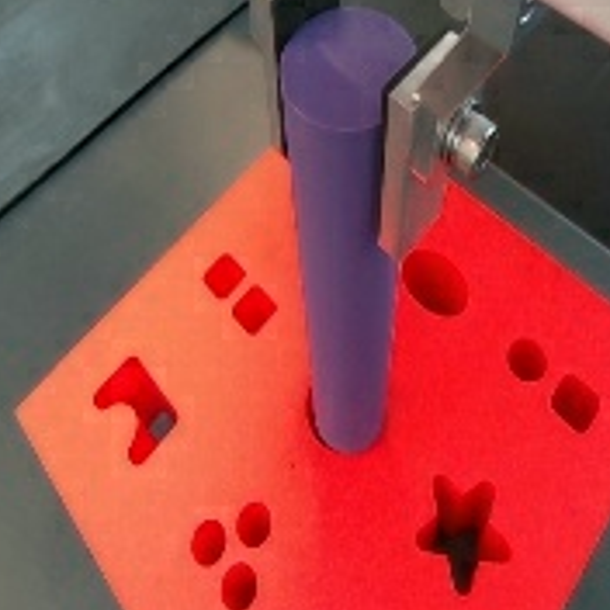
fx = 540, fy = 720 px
Query: Can you tell how far the peg at <344, 244> is from the camera?
Result: 137 mm
Query: Can you tell how far the block at <358, 552> is from the camera?
Result: 223 mm
Query: Can you tell how far the surface at <265, 313> is from the camera?
Result: 292 mm
Query: Can you tell how far the surface at <310, 469> is from the camera?
Result: 240 mm
Query: Can you tell how far the surface at <334, 112> is from the camera?
Result: 115 mm
Query: Can you tell how far the surface at <337, 590> is from the camera?
Result: 218 mm
